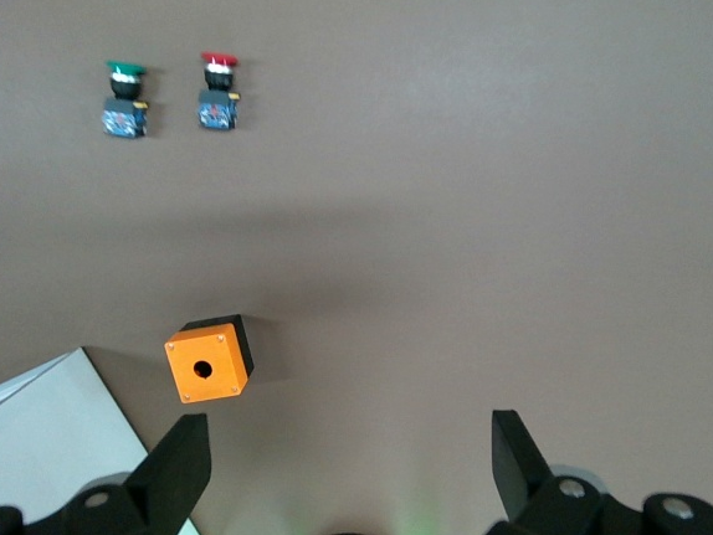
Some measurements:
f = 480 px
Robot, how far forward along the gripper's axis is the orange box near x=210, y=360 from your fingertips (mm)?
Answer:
about 371 mm
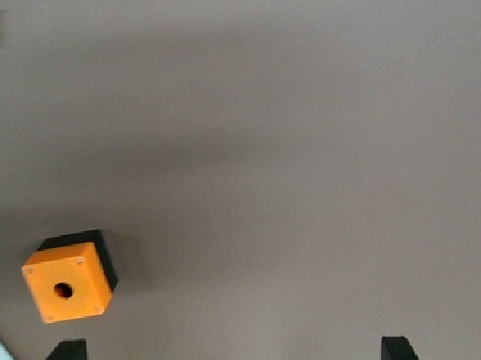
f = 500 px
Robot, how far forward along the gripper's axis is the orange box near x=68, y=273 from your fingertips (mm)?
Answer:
about 374 mm
